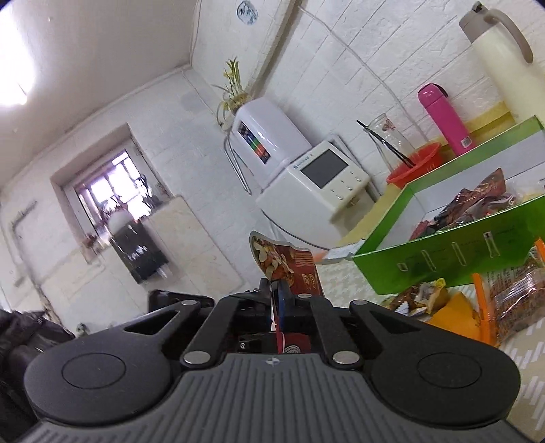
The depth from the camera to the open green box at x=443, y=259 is 20 cm.
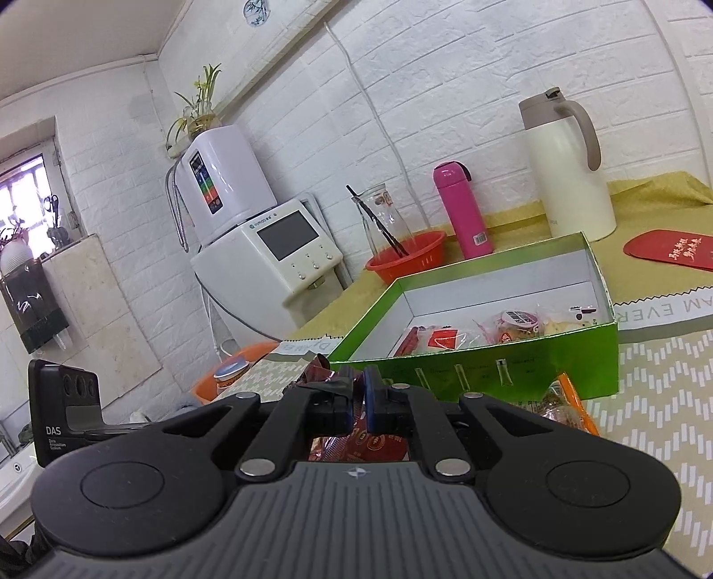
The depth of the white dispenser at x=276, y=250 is 81 cm.
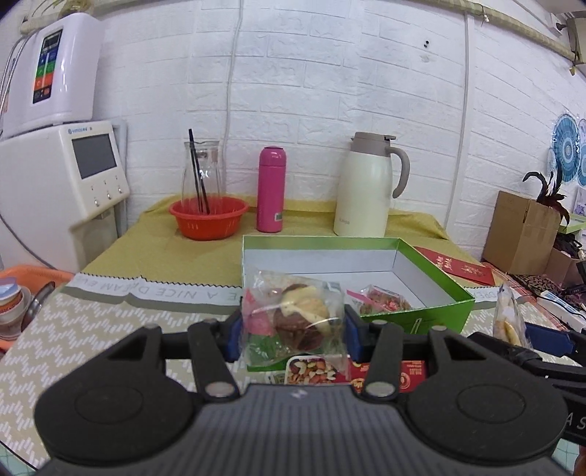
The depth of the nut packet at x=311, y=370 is 22 cm.
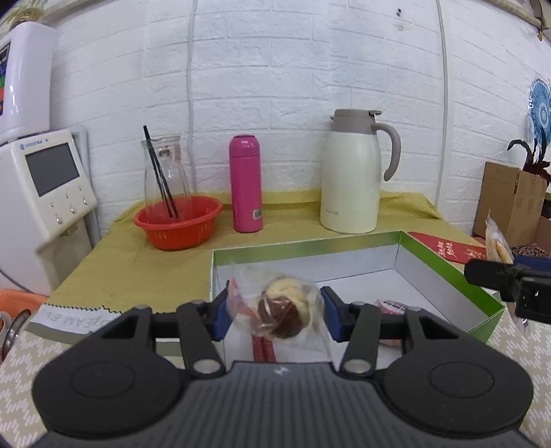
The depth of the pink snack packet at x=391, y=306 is 25 cm.
